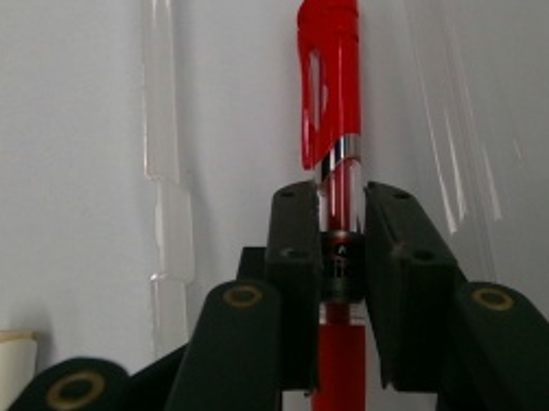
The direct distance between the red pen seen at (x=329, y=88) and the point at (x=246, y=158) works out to 1.5 in.
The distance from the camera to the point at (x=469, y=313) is 2.4 in.
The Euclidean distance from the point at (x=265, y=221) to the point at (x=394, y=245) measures 2.1 in.
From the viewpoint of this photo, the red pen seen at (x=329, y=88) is 3.7 in away.
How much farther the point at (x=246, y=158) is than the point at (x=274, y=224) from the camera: 1.7 in.
